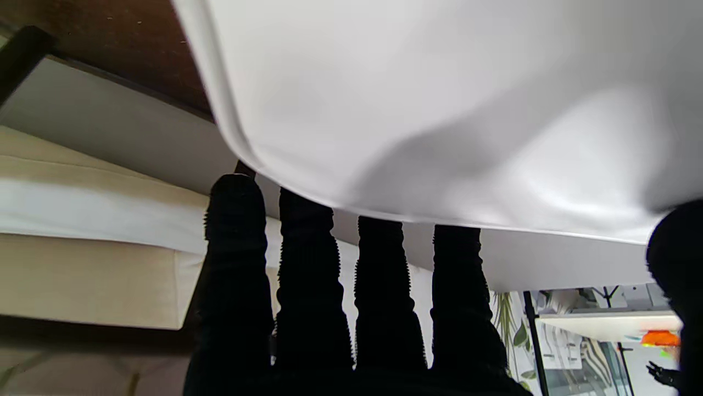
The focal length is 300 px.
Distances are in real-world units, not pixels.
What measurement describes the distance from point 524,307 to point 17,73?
1181mm

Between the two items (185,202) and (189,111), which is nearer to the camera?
(189,111)

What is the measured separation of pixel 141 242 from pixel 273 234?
6.03 inches

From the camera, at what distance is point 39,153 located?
297mm

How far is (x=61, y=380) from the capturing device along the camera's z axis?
0.441 feet

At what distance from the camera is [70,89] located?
224 millimetres

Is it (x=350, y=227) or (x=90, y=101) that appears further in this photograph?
(x=350, y=227)

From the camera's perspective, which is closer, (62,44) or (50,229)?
(62,44)

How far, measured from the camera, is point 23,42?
0.539ft

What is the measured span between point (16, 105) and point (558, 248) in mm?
630

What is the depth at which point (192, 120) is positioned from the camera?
245mm

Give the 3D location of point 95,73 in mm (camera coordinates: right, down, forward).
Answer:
(-172, -79, 193)

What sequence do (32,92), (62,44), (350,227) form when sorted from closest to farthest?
(62,44)
(32,92)
(350,227)

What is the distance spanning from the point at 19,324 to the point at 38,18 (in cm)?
16.1

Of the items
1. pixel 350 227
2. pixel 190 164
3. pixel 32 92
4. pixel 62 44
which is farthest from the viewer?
pixel 350 227

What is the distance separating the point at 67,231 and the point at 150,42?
240 mm

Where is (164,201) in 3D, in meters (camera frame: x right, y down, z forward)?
(-0.227, 0.007, 0.350)

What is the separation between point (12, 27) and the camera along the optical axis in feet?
0.551

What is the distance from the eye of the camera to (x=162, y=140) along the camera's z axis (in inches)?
10.77

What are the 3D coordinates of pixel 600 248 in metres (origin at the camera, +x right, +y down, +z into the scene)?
(0.345, 0.077, 0.426)

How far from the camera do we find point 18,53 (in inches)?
6.39

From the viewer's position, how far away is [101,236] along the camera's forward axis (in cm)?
30.5

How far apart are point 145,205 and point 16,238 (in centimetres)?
10.3
